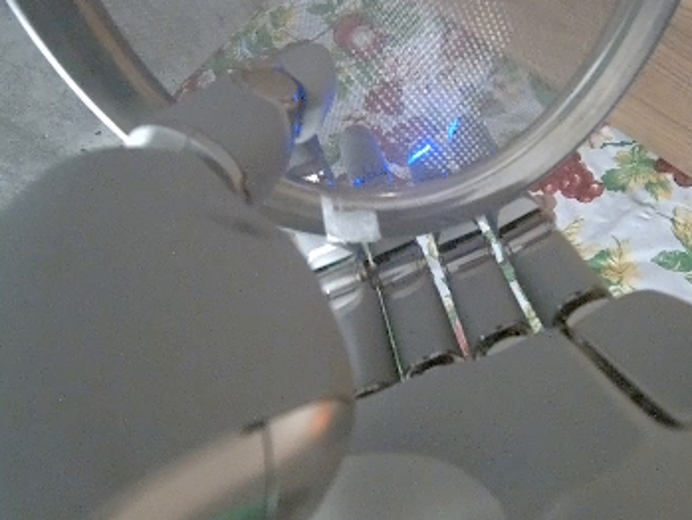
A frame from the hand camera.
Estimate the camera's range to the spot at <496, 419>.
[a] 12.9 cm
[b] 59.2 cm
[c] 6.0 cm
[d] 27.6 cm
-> c
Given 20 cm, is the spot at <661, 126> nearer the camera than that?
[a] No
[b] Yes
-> a
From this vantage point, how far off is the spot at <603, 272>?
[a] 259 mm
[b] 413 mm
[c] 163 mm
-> b
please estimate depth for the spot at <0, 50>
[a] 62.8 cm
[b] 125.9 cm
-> a
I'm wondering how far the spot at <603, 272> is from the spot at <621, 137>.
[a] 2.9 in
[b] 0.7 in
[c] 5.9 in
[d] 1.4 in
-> c
